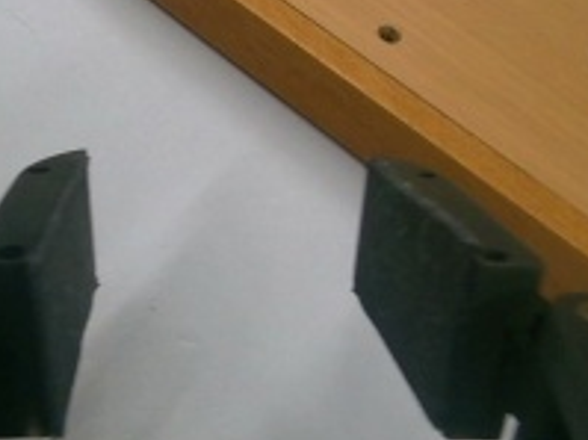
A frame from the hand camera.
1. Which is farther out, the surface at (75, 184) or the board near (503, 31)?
board near (503, 31)
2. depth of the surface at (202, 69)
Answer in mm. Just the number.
173
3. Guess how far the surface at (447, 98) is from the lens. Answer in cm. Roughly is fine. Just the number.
15
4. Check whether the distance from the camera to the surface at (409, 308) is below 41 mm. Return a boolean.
false
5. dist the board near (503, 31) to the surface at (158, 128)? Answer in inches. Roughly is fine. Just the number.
4
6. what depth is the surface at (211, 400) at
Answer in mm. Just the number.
127
